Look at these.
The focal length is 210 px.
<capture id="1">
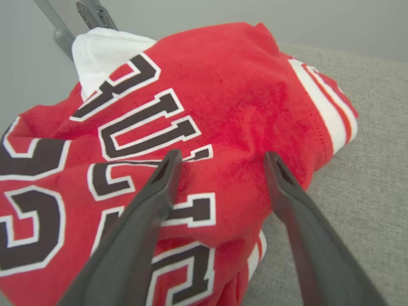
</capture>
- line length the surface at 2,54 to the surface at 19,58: 2.8 centimeters
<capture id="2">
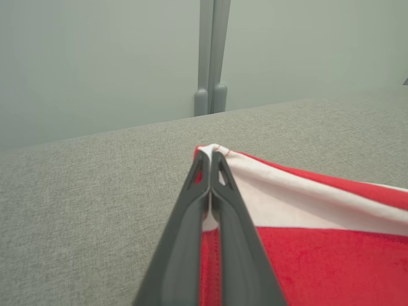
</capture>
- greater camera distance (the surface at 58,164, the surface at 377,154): the surface at 377,154
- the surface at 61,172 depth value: 15.6 centimeters
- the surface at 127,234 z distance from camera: 13.7 centimeters
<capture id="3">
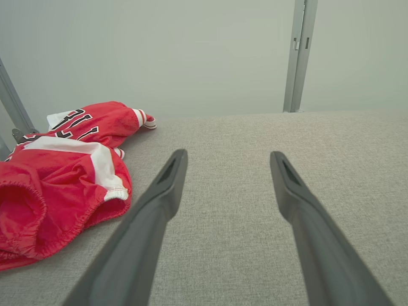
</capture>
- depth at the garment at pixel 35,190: 19.7 centimeters
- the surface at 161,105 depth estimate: 67.0 centimeters
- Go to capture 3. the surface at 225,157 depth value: 31.3 centimeters
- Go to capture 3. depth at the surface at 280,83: 67.9 centimeters
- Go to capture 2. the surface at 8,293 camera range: 10.1 centimeters
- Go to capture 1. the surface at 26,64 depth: 41.7 centimeters
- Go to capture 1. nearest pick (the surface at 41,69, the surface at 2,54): the surface at 2,54
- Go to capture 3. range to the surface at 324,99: 71.4 centimeters
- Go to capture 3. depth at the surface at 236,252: 19.5 centimeters
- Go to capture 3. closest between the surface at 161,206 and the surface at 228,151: the surface at 161,206
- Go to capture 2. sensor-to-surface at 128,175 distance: 16.6 centimeters
